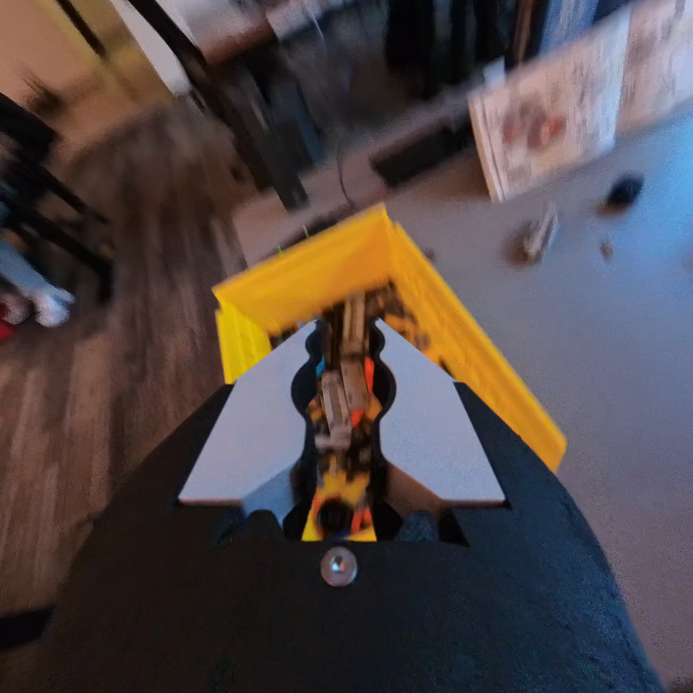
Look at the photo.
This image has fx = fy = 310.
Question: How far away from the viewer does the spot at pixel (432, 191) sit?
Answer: 48.1 cm

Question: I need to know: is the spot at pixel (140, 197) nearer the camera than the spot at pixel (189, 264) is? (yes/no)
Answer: No

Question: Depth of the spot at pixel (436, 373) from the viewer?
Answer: 9.8 cm

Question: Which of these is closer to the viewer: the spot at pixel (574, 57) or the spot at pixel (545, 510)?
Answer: The spot at pixel (545, 510)

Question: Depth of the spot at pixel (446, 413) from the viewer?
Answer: 8.3 cm

